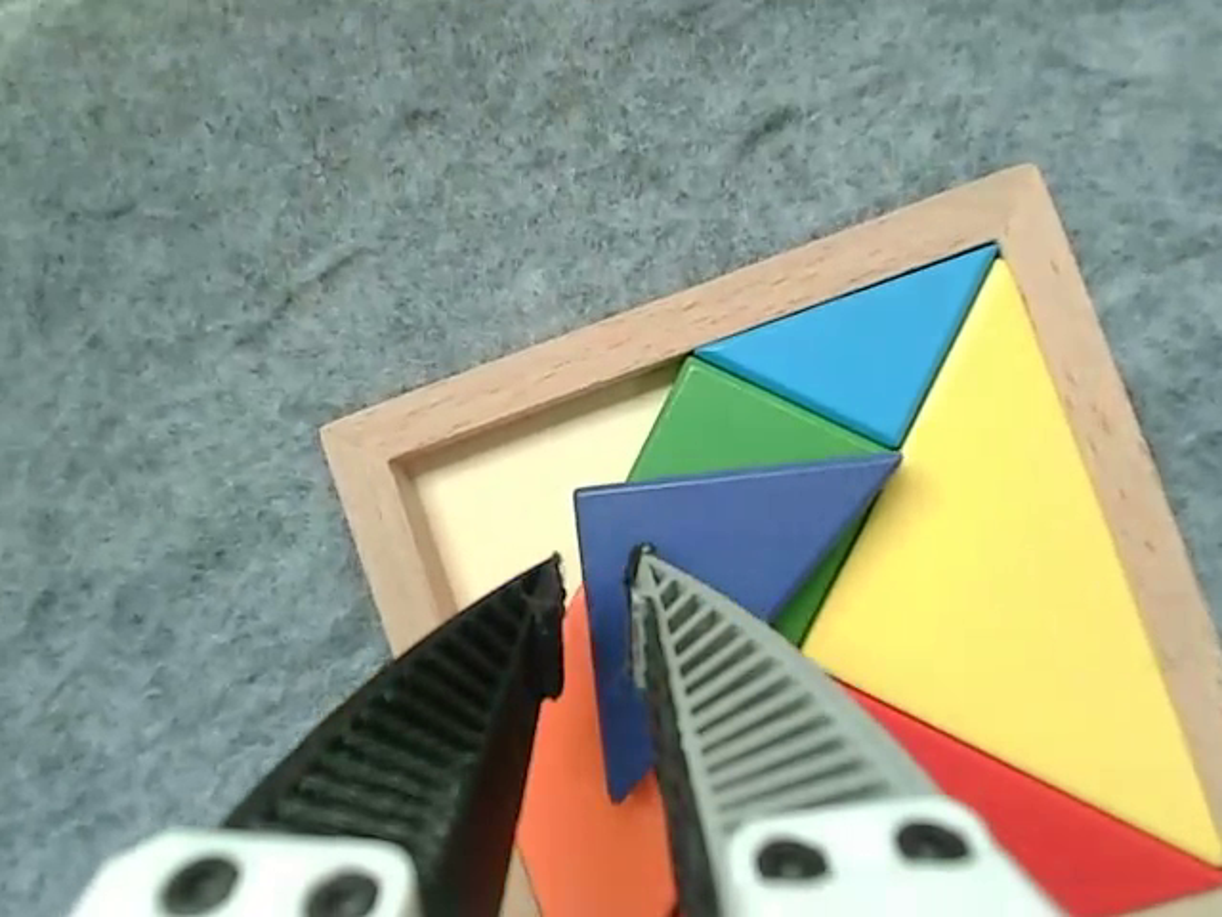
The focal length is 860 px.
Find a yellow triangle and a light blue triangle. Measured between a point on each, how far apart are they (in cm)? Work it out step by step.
Yellow triangle: at (976, 572), depth ≈ 12.9 cm
Light blue triangle: at (858, 356), depth ≈ 13.1 cm
Gap in the image plane ≈ 3.7 cm
Depth gap = 13.1 - 12.9 = 0.2 cm
Total distance = √(gap in the image plane² + depth gap²) = √(3.7² + 0.2²) = 3.7 cm
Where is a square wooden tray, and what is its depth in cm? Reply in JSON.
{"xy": [764, 300], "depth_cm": 13.4}
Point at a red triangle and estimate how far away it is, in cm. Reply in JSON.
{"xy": [1070, 820], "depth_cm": 12.7}
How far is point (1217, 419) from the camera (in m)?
0.134
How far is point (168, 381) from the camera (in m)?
0.156
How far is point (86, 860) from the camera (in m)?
0.157
